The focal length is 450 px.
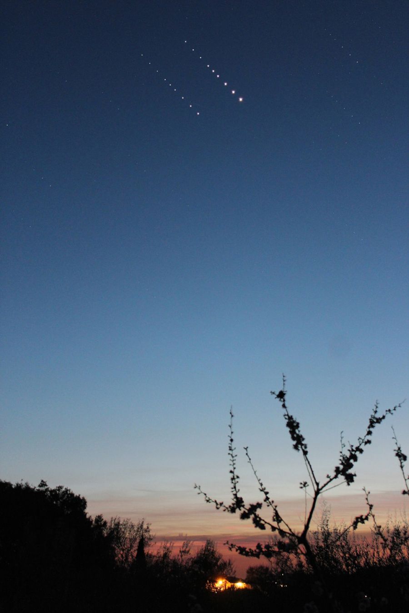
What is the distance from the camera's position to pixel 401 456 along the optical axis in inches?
297

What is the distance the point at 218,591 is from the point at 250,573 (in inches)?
2196

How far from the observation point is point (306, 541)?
5.48m

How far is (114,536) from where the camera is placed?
35.7m

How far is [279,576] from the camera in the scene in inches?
445

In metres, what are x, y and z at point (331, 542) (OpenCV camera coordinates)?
(2.59, 4.82, 9.23)

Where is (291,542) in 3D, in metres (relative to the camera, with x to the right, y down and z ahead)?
(1.11, 3.01, 5.75)

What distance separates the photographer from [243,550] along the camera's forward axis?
6.21 meters

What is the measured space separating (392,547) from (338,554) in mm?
1430

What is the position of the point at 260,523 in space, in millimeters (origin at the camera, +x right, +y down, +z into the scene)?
(718, 2778, 5781)

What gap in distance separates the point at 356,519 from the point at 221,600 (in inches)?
516

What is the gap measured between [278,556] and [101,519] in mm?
31606

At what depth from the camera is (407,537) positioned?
8383mm

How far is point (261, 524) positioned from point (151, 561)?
896 inches

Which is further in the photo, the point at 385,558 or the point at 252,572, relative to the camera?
the point at 252,572

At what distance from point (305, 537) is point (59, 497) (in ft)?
109

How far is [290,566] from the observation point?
10102mm

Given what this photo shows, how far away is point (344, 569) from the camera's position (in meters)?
9.39

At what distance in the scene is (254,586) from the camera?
12625 millimetres
